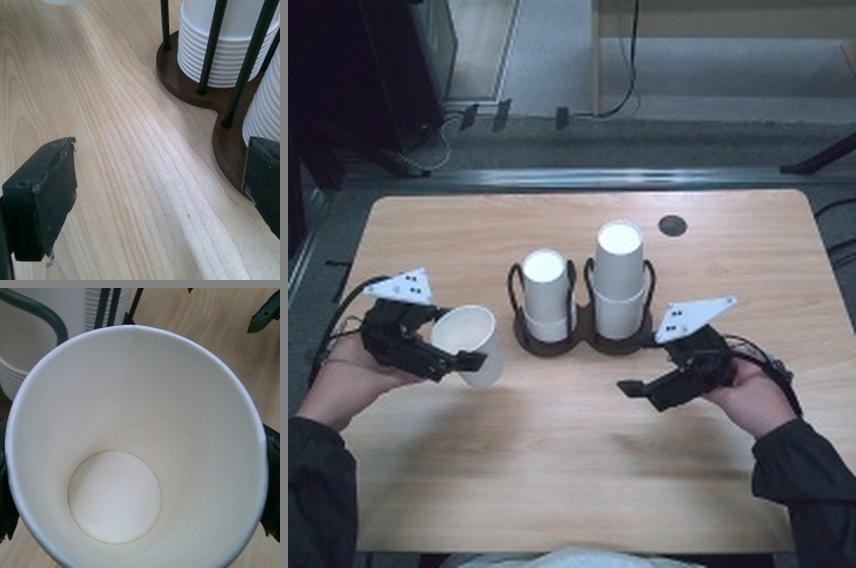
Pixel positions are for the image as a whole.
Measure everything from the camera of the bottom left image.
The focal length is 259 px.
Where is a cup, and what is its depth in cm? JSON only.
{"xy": [135, 438], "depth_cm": 12.6}
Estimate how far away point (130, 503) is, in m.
0.12
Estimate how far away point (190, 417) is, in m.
0.09
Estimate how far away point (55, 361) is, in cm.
7.9
